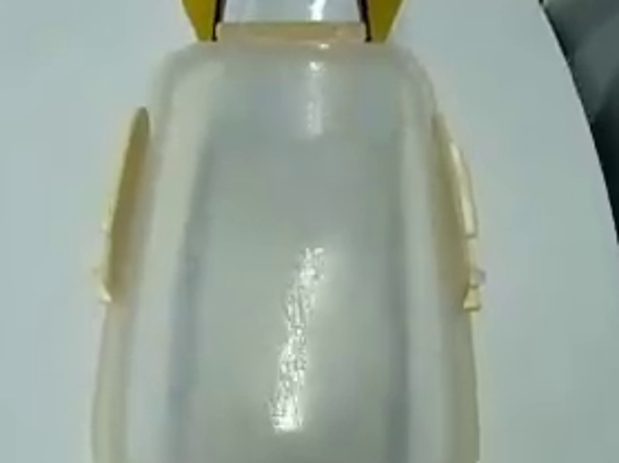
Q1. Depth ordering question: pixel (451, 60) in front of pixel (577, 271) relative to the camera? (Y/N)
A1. N

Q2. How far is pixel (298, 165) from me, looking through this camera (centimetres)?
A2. 20.4 cm

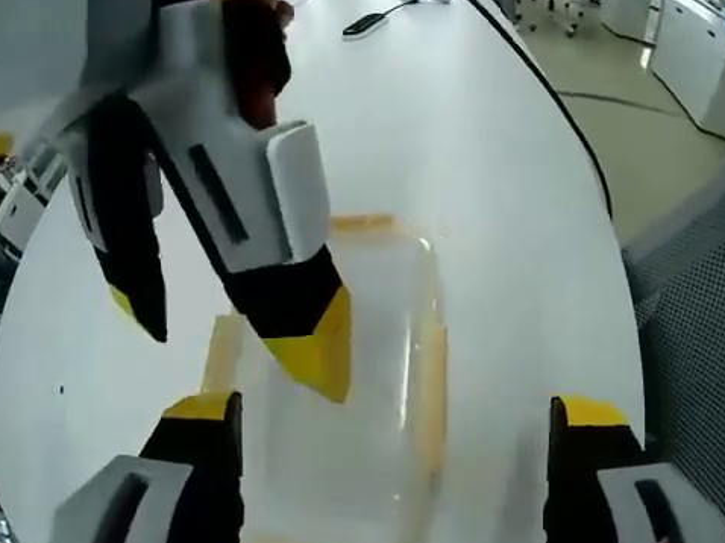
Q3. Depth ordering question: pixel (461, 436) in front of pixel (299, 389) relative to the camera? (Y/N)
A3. Y

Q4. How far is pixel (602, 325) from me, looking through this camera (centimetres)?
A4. 17.7 cm

